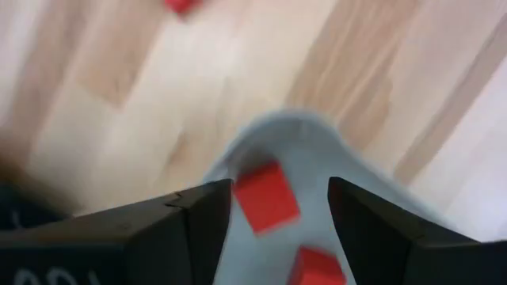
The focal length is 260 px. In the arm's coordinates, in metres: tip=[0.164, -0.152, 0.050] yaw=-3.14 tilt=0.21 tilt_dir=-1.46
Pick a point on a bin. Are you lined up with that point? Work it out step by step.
Bin: pixel (305, 170)
Spot straight below the gripper: (274, 164)
Offset right in the image ~ 0.022 m
Offset up in the image ~ -0.007 m
Image right, in the arm's axes = (cos(yaw), sin(yaw)) = (cos(-3.14), sin(-3.14)) = (-1.000, -0.002)
Image up, in the arm's axes = (-sin(yaw), cos(yaw)) = (0.002, -1.000)
Move = offset right * image right + offset up * image up = 0.022 * (-1.000, -0.002) + (-0.007) * (0.002, -1.000) = (-0.022, 0.007) m
New position = tip + move = (0.164, -0.152) + (-0.022, 0.007) = (0.142, -0.145) m
Length of the move = sqrt((-0.022)**2 + 0.007**2) = 0.023 m
Lined up (within 0.02 m)? 0.023 >= 0.02, so no
